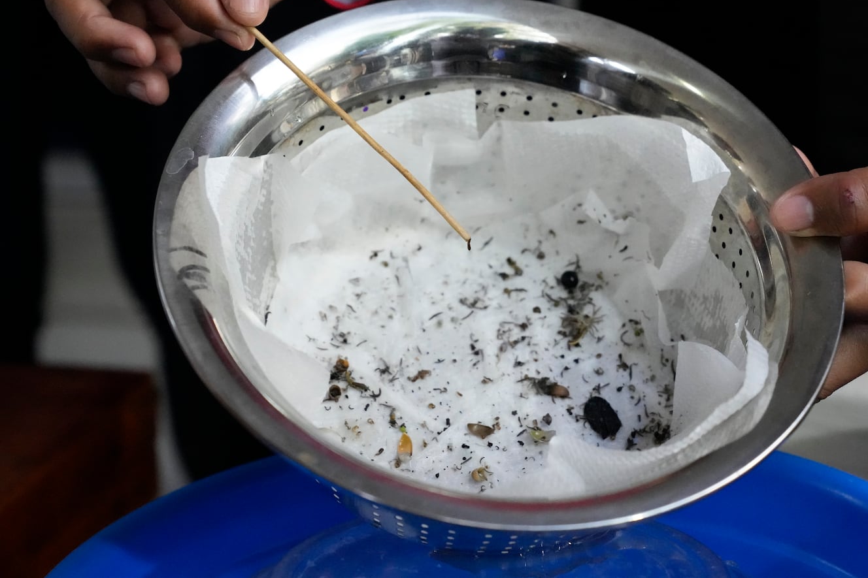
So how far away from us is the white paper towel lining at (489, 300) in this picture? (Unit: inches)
20.1 in
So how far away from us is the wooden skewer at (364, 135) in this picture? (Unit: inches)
18.6 in
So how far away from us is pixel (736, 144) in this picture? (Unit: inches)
18.9 in
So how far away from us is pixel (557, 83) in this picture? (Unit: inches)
20.2 in
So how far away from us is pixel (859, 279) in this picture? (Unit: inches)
17.8 in
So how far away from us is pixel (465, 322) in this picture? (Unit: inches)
19.7 in
